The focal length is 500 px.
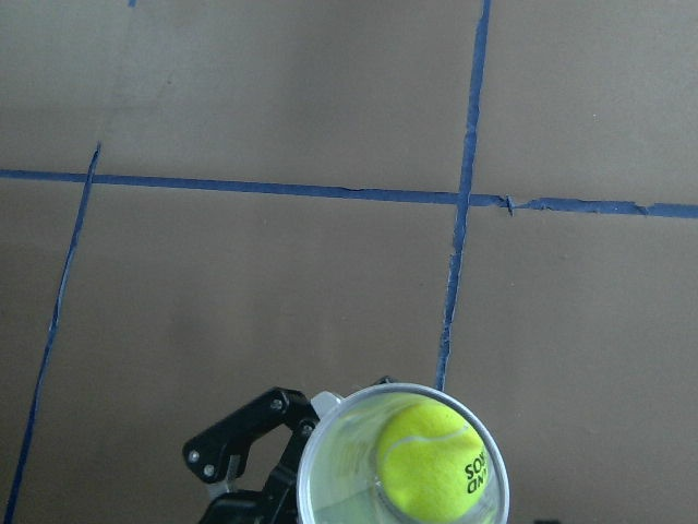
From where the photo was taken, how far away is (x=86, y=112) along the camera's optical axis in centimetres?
57.8

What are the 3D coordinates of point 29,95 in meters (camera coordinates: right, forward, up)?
(-0.390, 0.612, 0.201)

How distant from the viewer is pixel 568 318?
1.270 feet

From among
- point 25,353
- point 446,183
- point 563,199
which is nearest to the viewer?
point 563,199

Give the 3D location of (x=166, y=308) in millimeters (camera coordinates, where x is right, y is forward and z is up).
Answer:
(-179, 492, -47)

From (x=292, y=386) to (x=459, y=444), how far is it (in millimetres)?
265

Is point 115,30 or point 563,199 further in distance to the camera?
point 115,30

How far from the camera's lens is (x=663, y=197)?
386 millimetres

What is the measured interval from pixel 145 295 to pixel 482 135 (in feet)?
1.165

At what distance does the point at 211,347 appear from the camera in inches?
18.49

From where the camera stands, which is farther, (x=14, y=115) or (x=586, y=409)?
(x=14, y=115)

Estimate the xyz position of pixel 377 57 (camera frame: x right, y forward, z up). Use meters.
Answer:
(0.026, 0.484, 0.195)

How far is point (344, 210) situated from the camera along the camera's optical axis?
0.461 m

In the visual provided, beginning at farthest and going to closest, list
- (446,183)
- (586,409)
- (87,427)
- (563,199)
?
(87,427) → (446,183) → (563,199) → (586,409)

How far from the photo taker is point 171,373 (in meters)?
0.475

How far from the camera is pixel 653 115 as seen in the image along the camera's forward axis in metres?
0.401

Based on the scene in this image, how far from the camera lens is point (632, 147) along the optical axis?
40.0 cm

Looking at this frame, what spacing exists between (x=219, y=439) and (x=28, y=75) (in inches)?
23.33

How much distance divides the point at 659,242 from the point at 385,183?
222mm

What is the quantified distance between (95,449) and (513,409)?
386 millimetres

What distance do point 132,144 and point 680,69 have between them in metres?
0.523

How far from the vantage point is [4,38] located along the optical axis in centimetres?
64.9

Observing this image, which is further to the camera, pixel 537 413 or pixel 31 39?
pixel 31 39
